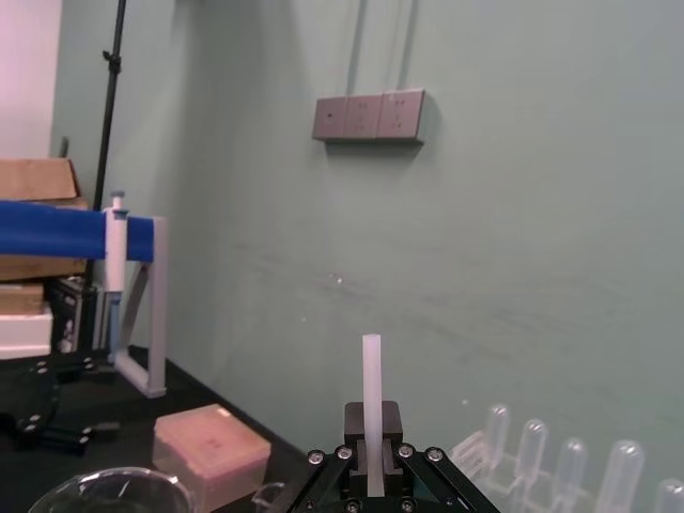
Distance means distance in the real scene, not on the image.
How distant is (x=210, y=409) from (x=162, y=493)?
24.3 centimetres

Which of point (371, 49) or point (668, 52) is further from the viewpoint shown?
point (371, 49)

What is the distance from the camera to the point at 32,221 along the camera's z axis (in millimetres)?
538

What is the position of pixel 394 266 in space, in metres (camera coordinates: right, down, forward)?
(0.093, 0.006, 0.810)

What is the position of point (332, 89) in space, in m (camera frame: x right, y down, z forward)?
(-0.029, -0.384, 0.925)

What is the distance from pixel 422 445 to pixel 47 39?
258.7 cm

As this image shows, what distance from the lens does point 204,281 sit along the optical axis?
1220 mm

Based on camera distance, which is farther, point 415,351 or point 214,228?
point 214,228

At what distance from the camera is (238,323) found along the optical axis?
3.652 feet

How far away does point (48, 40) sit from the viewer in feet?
6.939

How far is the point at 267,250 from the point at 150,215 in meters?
0.645

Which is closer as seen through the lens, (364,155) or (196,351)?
(364,155)

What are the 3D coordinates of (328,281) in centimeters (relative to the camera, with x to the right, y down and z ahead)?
(-3.8, 4.0, 91.7)

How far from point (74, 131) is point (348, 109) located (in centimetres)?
174.1

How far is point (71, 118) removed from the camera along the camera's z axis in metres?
2.010

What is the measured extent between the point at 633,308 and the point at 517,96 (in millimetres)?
364

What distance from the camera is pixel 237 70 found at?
115.2cm

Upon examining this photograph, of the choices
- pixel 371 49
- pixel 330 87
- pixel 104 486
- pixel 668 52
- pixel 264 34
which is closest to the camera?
pixel 104 486

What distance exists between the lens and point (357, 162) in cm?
87.6

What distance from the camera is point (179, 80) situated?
135.5 centimetres

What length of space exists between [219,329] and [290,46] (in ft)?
2.489

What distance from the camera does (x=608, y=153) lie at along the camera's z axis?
59.0cm

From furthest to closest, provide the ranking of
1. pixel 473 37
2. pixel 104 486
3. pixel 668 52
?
pixel 473 37, pixel 668 52, pixel 104 486
